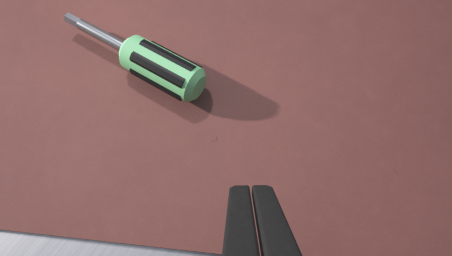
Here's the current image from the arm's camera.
am I lined up on the spot at (342, 144) to within 20 millimeters
Return a boolean. Answer: false
Distance and direction, both horizontal and vertical, from the gripper's aim to the screwdriver? Reply in plain English. Answer: 45 millimeters to the left and 30 millimeters up, roughly.
Would the hand remain short of the screwdriver following a 34 millimeters forward move along its axis? Return a boolean. Answer: true
What lateral offset separates the spot at (28, 133) from the gripper's fingertips? Reply in plain English. Answer: 111 millimeters to the left to line up with the spot at (28, 133).
Where is the spot at (207, 79) vertically relative to where my hand is pointing, in the wrist camera image? Reply in plain English. Answer: A correction of 17 millimeters up.
Report the distance the spot at (342, 144) lies ahead of the fingertips along the gripper's heading. Reply in plain English. Answer: 58 millimeters more.
Please estimate how far the spot at (28, 133) lies ahead of the gripper tips along its pointing axis. Reply in plain English. Answer: 65 millimeters.
